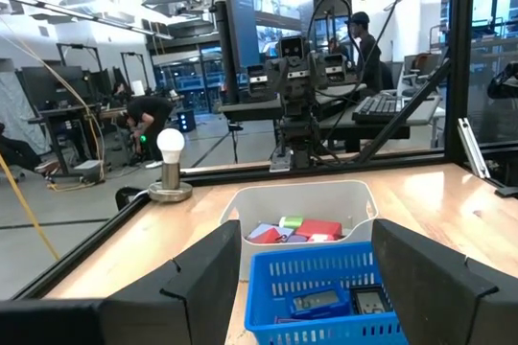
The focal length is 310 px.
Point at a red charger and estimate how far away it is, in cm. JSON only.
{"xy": [314, 226], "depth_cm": 45.2}
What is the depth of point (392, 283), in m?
0.091
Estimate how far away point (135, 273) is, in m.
0.441
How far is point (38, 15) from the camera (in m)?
4.082
